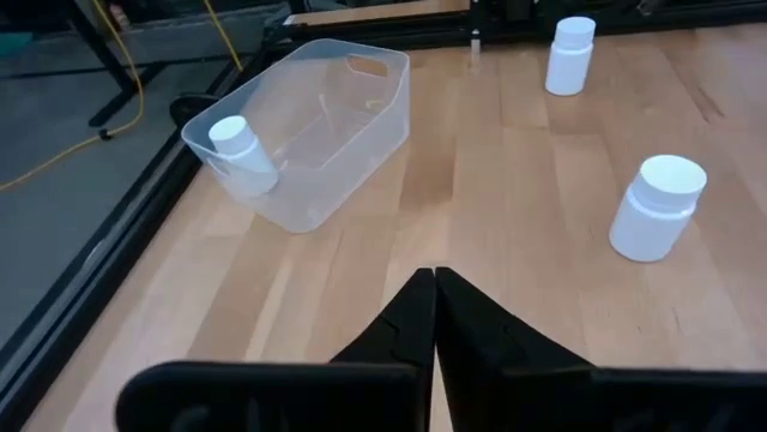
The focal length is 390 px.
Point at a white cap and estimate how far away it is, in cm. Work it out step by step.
Location: (573, 36)
Edge pixels: (555, 33), (593, 33)
Size in pixels = 593 - 555 = 38 px
True size ≈ 3.5 cm
Depth = focal length * true size / size in pixels = 390 * 3.5 / 38 = 35.9 cm
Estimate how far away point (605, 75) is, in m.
0.43
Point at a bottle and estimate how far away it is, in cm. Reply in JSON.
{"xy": [664, 191], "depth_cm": 23.3}
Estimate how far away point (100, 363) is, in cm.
29.4
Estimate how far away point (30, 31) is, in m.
3.21
